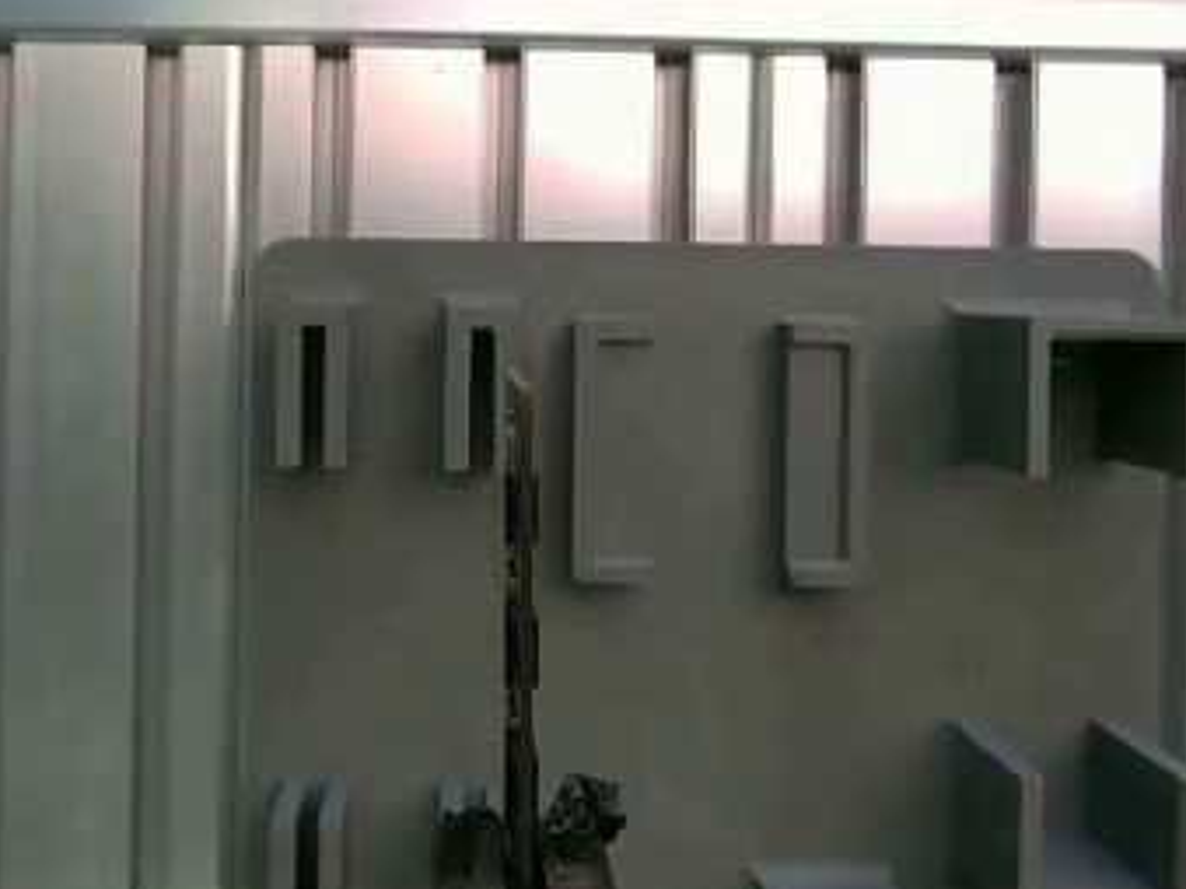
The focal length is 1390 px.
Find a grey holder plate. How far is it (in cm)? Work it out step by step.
Pixel: (862, 540)
Opposite edges: (247, 627), (1160, 652)
Size in the image = √((1160 - 247)² + (652 - 627)²) = 913 px
True size ≈ 20.9 cm
Distance from the camera = focal length · true size / size in the image = 1390 · 20.9 / 913 = 31.8 cm
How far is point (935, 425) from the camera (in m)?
0.314
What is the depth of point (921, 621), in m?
0.314
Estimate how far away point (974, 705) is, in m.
0.314
